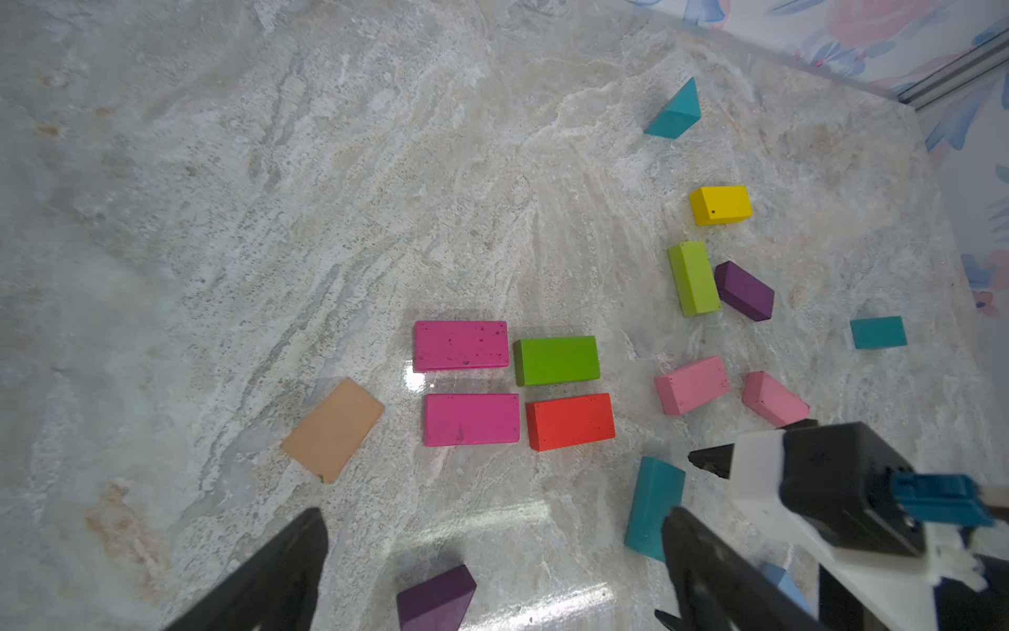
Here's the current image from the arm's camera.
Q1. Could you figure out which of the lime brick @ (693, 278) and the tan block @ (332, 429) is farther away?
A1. the lime brick

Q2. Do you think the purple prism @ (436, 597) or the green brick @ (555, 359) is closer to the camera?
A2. the purple prism

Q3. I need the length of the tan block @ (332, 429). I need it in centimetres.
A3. 5.3 centimetres

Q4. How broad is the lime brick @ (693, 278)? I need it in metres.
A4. 0.034 metres

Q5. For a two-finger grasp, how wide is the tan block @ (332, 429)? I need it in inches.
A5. 1.2 inches

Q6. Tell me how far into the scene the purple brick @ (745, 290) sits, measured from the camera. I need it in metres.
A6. 0.322 metres

